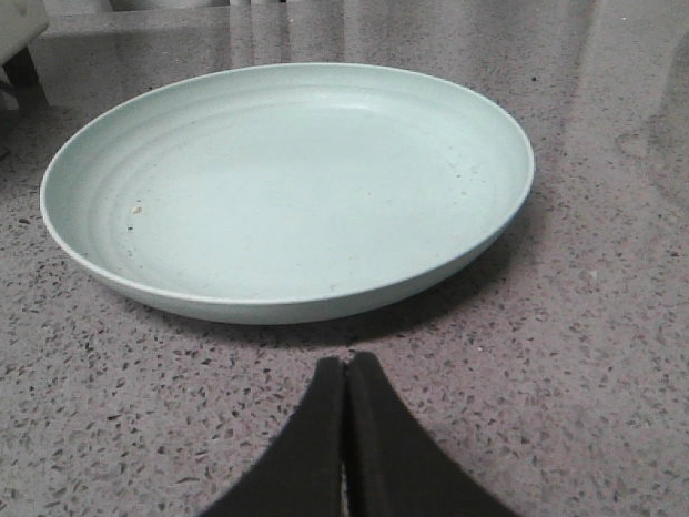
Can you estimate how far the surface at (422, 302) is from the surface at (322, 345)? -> approximately 4.1 centimetres
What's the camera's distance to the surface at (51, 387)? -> approximately 17.4 centimetres
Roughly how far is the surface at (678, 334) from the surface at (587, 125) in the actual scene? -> approximately 15.9 centimetres
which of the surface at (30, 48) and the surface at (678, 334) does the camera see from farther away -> the surface at (30, 48)
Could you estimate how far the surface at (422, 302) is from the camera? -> approximately 19.8 centimetres
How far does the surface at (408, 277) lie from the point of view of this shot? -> approximately 16.7 centimetres
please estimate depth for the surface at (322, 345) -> approximately 18.4 centimetres
